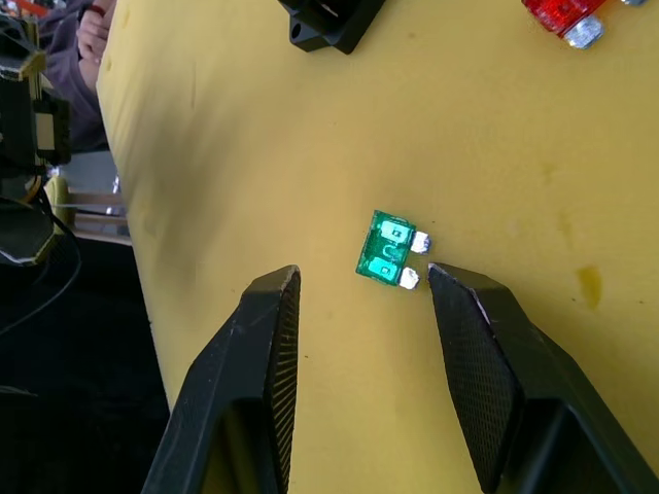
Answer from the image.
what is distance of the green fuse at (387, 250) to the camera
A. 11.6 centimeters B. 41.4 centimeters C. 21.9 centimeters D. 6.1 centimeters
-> A
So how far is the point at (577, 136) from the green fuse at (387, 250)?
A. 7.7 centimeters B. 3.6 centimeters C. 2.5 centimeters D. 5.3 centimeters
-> D
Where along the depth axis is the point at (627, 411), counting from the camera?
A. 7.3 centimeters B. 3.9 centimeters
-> A
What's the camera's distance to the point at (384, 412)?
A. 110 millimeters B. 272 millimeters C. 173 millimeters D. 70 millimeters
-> A
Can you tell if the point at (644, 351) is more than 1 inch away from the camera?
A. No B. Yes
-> B
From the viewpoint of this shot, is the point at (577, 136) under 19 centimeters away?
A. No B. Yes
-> B
